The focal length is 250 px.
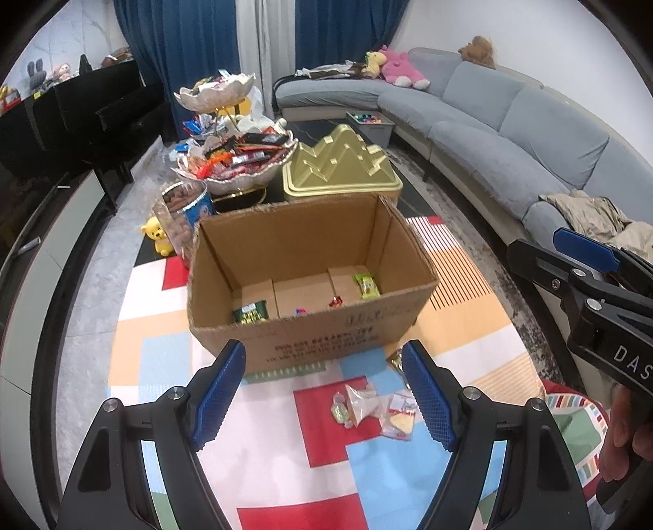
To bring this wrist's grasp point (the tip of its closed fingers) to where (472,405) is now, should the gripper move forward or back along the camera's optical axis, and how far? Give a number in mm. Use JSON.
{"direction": "back", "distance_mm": 65}

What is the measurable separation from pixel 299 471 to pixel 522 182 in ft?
3.455

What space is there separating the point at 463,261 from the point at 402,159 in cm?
134.0

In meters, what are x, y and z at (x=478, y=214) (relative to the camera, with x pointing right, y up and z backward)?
(0.841, 0.341, -1.152)

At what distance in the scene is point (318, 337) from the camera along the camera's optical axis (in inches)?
9.50

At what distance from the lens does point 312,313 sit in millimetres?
198

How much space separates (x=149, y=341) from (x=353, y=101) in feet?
6.184

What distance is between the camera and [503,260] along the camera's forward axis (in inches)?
37.73

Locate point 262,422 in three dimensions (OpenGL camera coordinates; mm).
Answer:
(-77, -182, -269)

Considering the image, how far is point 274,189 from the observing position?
56.8 centimetres

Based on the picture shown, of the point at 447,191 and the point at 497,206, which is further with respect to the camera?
the point at 447,191

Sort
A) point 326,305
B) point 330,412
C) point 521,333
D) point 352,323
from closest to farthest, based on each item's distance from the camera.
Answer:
point 352,323
point 330,412
point 326,305
point 521,333

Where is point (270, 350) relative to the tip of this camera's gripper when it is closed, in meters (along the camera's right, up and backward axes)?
(-0.053, -0.039, -0.112)

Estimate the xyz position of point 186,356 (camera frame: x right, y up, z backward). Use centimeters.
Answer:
(-20.3, -11.7, -31.8)

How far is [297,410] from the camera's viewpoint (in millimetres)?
281

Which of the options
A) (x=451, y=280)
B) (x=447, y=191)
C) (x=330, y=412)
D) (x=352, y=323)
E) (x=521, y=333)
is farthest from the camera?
(x=447, y=191)

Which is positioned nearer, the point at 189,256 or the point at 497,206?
the point at 189,256

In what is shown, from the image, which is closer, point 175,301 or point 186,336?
point 186,336

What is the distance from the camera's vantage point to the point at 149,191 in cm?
40.5

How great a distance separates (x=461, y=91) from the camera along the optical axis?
128.8 cm

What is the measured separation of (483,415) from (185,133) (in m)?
2.739

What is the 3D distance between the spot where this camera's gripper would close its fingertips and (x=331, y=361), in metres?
0.207

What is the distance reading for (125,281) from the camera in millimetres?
903

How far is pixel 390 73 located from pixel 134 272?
2395mm

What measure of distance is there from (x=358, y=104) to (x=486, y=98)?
0.953 metres

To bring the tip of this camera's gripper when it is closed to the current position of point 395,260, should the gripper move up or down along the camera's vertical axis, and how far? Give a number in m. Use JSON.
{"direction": "up", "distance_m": 0.056}

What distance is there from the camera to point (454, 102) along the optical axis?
137.8 centimetres
